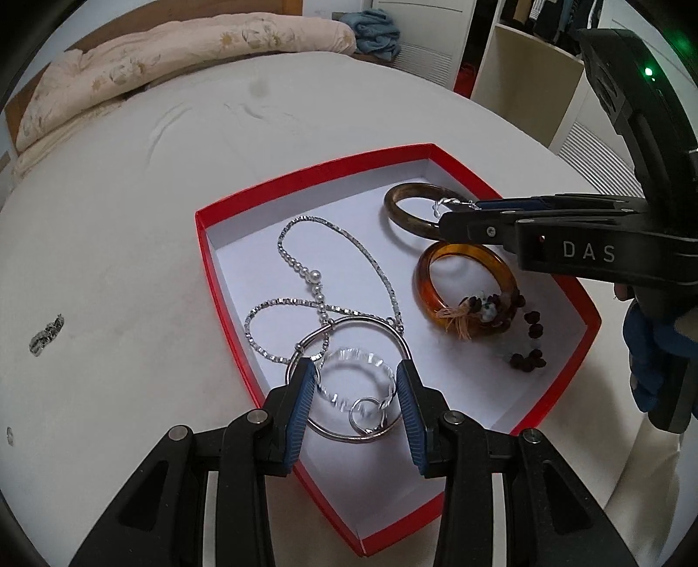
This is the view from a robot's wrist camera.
Depth-wise, how much farther is the surface at <321, 192> than the surface at <447, 380> (centimetres)? Roughly is fine. Answer in JSON. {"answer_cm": 5}
Find out if the surface at <460, 423> is farther than 3 centimeters from the camera
Answer in JSON. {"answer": true}
What depth would a depth sensor at the camera report for the surface at <178, 278> (centimetres)? Roughly is fine. Answer in JSON. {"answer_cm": 16}
